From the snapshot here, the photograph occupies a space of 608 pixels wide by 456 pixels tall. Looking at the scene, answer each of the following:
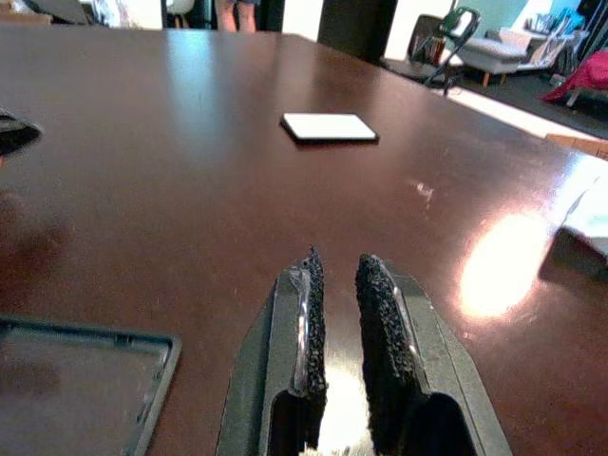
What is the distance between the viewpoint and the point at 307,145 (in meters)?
0.35

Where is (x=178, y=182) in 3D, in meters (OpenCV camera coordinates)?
(-0.089, -0.029, 0.271)

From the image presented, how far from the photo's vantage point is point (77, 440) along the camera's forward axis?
0.431 feet

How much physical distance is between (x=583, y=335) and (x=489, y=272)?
0.06 metres

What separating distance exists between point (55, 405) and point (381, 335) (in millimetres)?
131

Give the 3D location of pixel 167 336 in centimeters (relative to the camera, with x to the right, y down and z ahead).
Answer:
(-5.9, 4.9, 16.5)

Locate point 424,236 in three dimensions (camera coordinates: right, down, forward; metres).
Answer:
(0.082, 0.009, 0.261)

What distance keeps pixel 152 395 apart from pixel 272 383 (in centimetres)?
10.3

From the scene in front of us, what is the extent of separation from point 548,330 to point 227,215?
0.20 m

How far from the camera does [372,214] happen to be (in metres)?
0.28

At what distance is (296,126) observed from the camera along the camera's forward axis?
378 mm

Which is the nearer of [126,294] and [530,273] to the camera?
[126,294]

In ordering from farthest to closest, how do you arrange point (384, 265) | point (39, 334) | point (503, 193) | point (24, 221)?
point (503, 193) > point (24, 221) > point (39, 334) > point (384, 265)

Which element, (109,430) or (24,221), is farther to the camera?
(24,221)

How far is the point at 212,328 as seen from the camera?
17.5 cm

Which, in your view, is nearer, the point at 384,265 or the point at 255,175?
the point at 384,265

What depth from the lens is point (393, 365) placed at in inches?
2.80

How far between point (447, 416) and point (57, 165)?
0.29 m

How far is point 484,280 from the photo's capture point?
231 mm

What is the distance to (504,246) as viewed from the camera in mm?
264

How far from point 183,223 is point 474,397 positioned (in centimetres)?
20.0

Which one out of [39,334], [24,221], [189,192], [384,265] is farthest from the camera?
[189,192]

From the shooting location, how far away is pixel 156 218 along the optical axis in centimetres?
23.5
